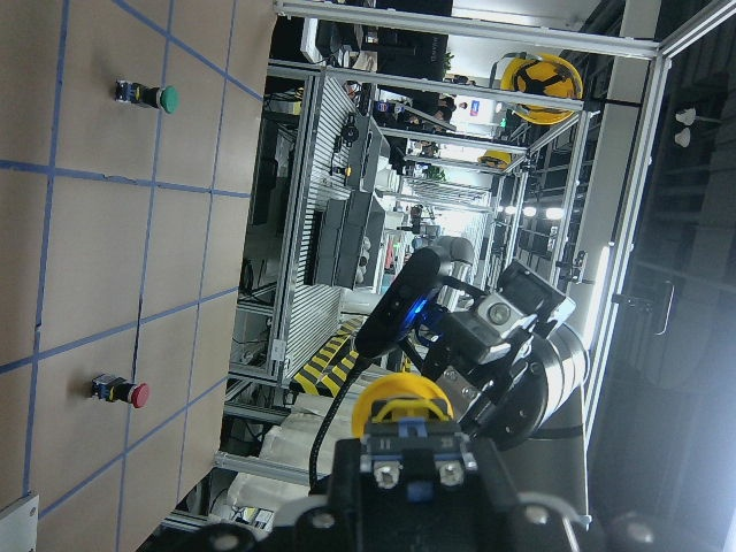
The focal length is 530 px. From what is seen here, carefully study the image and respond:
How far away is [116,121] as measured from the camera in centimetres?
76.3

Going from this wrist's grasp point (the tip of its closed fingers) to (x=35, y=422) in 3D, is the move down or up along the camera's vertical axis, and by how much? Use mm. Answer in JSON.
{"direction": "down", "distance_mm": 134}

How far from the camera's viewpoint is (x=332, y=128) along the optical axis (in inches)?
84.88

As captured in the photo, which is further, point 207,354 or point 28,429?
point 207,354

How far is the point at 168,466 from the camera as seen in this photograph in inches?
45.13

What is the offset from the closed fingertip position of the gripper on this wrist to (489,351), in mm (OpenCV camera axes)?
(37, -27, 64)

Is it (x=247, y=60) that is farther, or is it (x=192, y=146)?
(x=247, y=60)

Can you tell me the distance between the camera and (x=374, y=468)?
0.13m

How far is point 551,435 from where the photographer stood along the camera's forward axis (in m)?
0.40

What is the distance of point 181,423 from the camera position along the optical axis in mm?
1169

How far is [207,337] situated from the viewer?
1.23m

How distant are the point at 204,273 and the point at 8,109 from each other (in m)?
0.61

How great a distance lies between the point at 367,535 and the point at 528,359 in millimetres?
202

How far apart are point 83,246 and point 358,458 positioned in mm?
727

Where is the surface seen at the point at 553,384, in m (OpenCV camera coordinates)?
(0.103, 0.060, 0.301)

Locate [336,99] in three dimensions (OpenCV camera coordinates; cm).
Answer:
(-13.8, -70.9, 211.5)

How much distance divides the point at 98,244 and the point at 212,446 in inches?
31.31

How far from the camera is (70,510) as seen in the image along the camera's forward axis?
81.6 cm

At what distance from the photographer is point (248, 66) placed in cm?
119.6

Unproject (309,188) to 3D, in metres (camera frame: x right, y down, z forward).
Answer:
(-0.227, -0.334, 1.975)

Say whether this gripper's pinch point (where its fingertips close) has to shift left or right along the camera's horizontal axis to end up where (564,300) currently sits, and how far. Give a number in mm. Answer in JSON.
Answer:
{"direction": "right", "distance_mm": 78}

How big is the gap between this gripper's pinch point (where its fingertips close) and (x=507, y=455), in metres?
0.27

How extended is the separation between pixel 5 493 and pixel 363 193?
1752mm

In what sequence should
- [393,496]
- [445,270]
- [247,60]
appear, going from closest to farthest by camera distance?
[393,496] < [445,270] < [247,60]

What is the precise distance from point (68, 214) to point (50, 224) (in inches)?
1.37

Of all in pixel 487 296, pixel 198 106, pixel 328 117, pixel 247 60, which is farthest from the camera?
pixel 328 117
